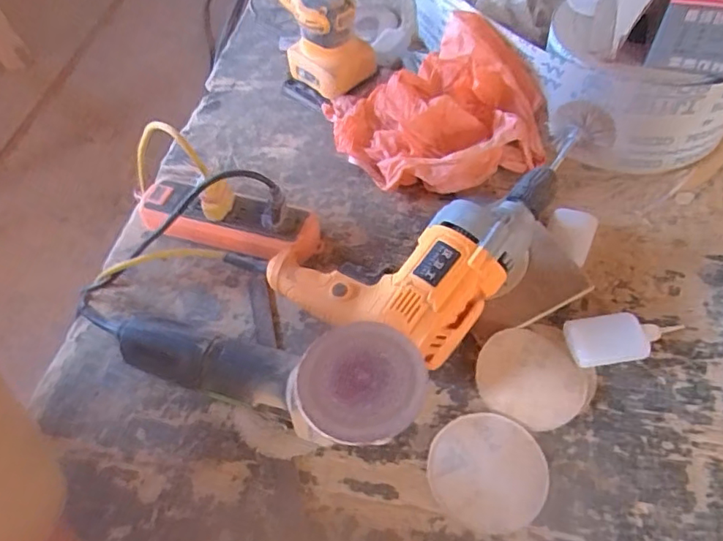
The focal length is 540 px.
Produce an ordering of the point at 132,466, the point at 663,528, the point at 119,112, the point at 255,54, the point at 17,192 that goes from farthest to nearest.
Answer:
the point at 119,112 > the point at 17,192 > the point at 255,54 > the point at 132,466 > the point at 663,528

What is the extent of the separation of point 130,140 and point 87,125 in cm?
23.5

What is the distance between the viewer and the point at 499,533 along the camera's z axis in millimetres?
416

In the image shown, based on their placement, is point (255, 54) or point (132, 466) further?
point (255, 54)

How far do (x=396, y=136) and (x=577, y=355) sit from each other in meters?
0.314

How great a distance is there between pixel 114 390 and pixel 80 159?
1.554 m

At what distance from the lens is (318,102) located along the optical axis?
2.352 feet

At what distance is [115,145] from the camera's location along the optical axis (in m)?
1.795

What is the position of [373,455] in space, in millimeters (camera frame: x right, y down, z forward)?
(10, 158, 461)

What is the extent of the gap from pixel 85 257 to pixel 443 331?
139.9 cm

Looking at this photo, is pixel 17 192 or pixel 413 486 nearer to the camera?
pixel 413 486

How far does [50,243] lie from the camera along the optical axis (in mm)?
1609

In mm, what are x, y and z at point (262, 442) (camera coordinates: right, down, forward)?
(-87, 151, 472)

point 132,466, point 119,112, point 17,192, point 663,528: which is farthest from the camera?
point 119,112

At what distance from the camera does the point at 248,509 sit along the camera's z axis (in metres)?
0.442

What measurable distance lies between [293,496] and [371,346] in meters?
0.149

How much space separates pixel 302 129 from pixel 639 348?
1.544 feet

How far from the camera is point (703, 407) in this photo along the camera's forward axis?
1.509 ft

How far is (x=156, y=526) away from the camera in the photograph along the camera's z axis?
17.25 inches

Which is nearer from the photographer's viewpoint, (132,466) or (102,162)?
(132,466)

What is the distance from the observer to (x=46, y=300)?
151.7 cm

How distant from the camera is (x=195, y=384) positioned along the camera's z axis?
463mm

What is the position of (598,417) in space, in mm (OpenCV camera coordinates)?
(204, 127, 464)
